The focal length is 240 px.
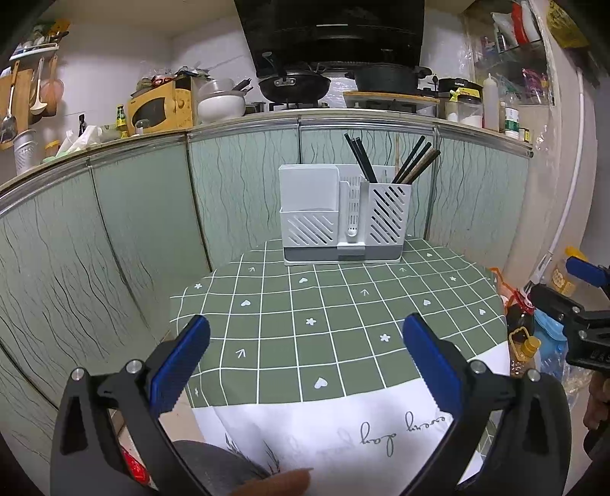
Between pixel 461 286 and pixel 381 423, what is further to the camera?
pixel 461 286

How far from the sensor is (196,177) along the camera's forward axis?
0.832m

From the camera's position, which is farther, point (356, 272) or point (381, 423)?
point (356, 272)

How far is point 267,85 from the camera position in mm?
792

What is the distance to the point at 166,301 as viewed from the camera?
0.748 meters

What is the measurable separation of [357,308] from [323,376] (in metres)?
0.129

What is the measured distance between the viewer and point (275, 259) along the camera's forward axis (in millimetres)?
486

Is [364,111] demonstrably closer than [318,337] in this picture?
No

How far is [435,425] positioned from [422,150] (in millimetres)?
407

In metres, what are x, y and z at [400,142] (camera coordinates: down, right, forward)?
(-0.352, 0.305, 0.643)

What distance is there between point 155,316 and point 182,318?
49.3cm

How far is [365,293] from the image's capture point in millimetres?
377

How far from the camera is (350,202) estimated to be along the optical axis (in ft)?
1.315

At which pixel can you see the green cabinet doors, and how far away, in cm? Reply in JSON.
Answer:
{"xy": [134, 229], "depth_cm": 57.9}

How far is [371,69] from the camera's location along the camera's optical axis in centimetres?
71.7

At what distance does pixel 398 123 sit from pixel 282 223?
524mm

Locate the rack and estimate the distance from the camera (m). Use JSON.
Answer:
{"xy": [345, 218], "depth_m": 0.417}

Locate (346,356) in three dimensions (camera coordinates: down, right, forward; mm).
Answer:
(130, 52, 271)

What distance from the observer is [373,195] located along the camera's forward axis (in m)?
0.387

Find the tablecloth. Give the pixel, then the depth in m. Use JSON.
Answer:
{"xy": [332, 305], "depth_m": 0.353}
